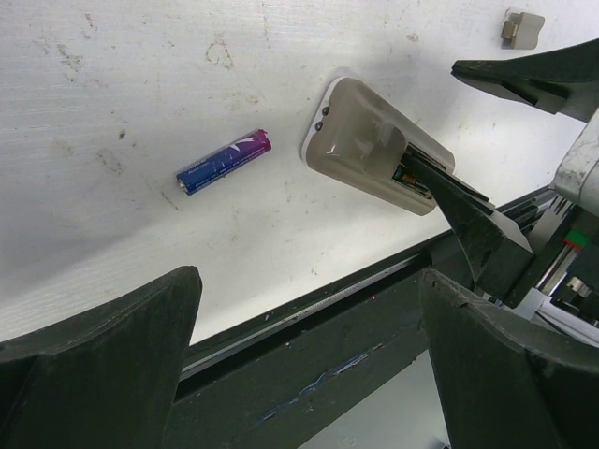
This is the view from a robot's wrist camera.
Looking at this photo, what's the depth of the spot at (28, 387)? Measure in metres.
0.066 metres

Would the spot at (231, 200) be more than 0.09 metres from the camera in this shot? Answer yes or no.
yes

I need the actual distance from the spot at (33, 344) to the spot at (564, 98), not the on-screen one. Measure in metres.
0.209 metres

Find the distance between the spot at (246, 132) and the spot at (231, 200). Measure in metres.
0.033 metres

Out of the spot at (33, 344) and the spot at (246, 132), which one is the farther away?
the spot at (246, 132)

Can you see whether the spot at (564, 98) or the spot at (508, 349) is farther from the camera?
the spot at (564, 98)

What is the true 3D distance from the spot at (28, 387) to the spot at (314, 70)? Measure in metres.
0.171 metres

